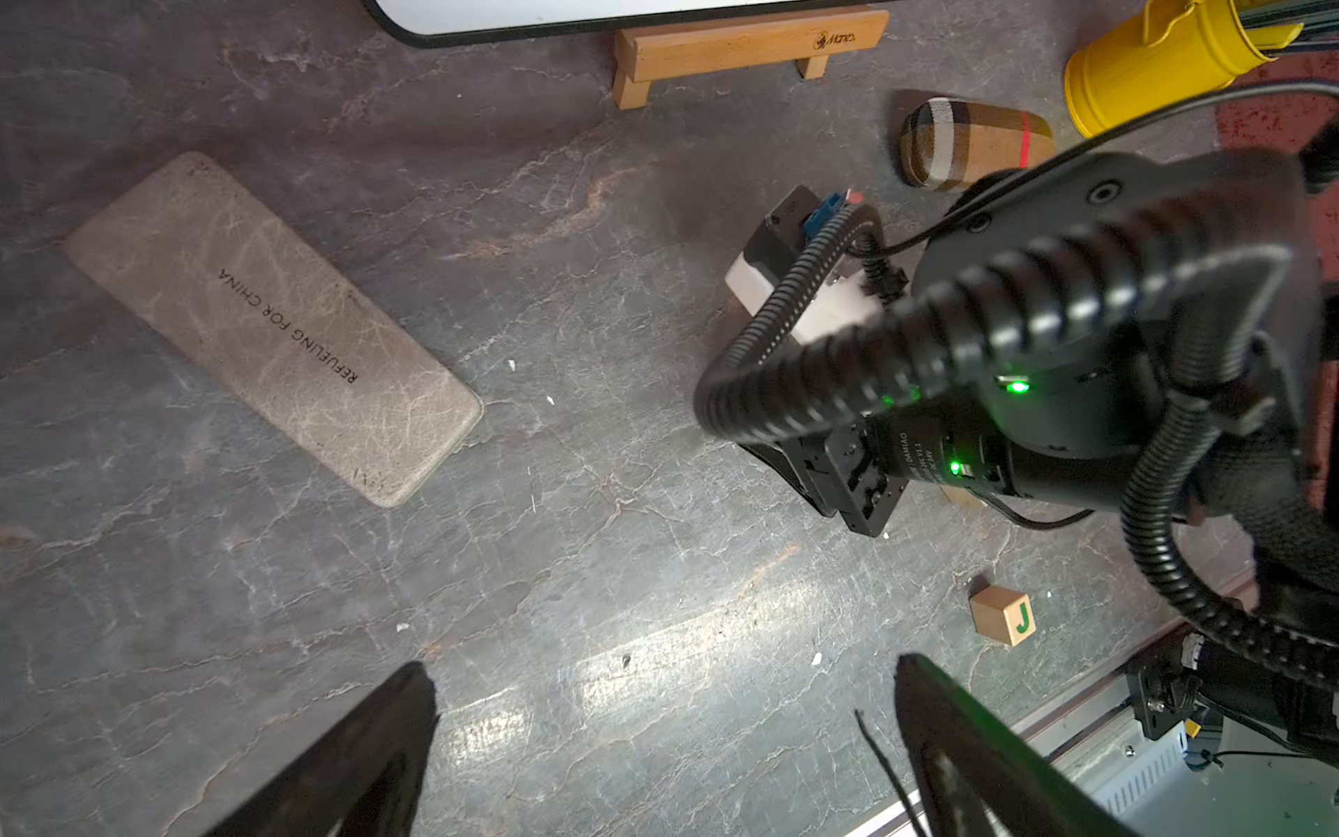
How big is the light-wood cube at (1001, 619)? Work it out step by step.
Physical size ≈ 3.9 cm
Opposite edges: (995, 640), (1010, 590)
Size in the image = √((1010 − 995)² + (640 − 590)²) = 52 px
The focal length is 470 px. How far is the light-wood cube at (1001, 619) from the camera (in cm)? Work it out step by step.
Distance from the camera = focal length × physical size ÷ size in the image = 470 × 3.9 ÷ 52 = 35.2 cm
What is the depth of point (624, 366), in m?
0.303
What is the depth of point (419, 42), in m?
0.223
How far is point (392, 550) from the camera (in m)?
0.251
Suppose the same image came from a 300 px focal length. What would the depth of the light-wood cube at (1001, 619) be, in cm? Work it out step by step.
Distance from the camera = focal length × physical size ÷ size in the image = 300 × 3.9 ÷ 52 = 22.5 cm
